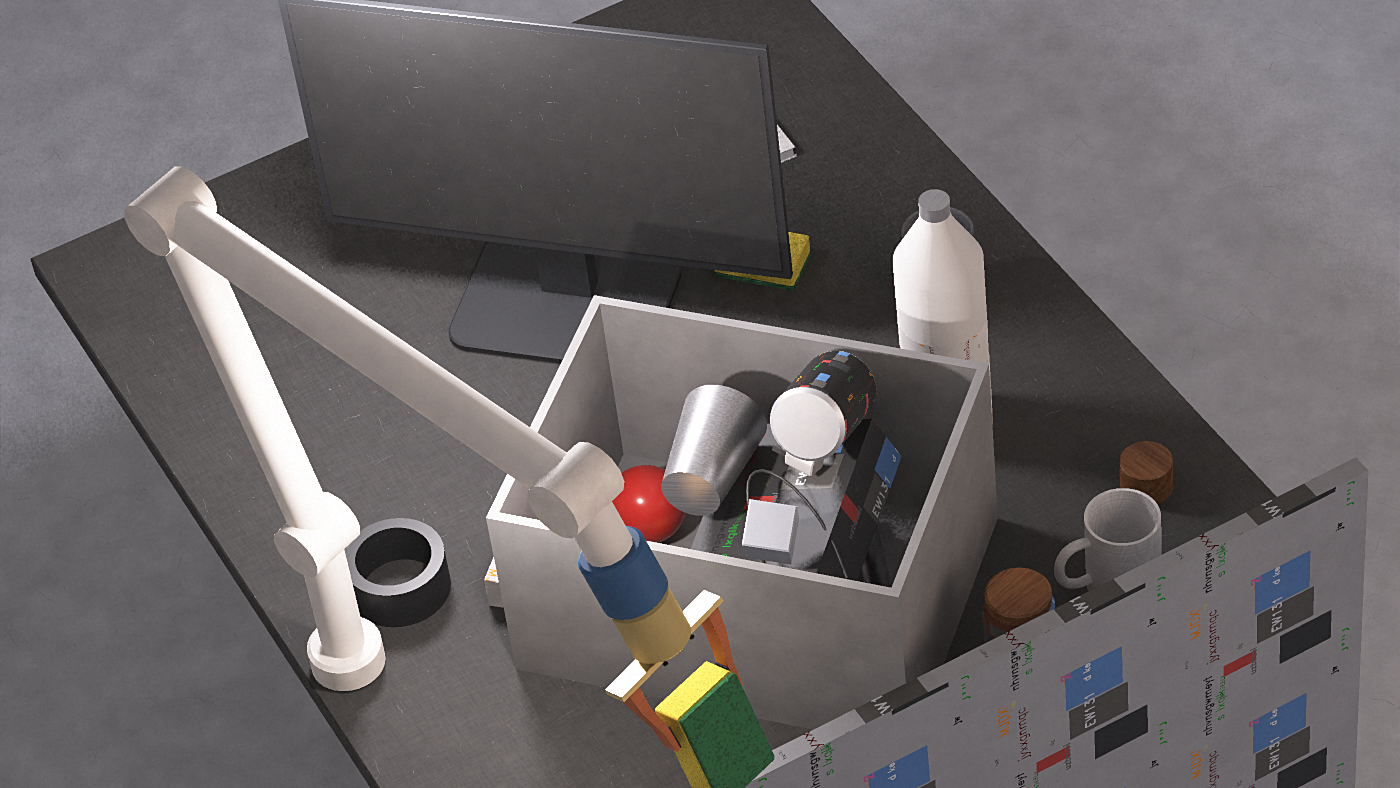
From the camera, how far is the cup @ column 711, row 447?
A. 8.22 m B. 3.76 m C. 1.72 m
B
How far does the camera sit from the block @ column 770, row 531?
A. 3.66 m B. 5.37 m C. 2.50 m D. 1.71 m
A
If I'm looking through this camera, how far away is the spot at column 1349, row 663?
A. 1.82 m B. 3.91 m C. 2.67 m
B
